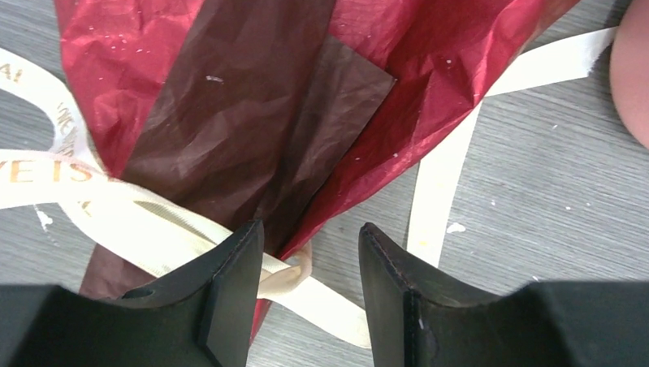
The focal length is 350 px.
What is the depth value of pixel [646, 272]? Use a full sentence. The image puts pixel [646, 272] at a depth of 0.221 m.
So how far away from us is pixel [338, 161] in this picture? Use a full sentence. In this image, the depth of pixel [338, 161] is roughly 0.171 m.
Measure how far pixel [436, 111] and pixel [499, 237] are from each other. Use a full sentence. Measured in 3D, the distance from pixel [436, 111] to pixel [499, 237] is 0.118 m.
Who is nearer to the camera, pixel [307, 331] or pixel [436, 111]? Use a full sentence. Between pixel [307, 331] and pixel [436, 111], the one more in the foreground is pixel [436, 111].
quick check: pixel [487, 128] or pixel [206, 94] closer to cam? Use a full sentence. Comparing pixel [487, 128] and pixel [206, 94], the smaller distance from the camera belongs to pixel [206, 94].
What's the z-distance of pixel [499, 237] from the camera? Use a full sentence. Pixel [499, 237] appears at a camera distance of 0.222 m.
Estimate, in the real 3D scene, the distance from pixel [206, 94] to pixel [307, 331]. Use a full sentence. Between pixel [206, 94] and pixel [307, 331], the distance is 0.178 m.
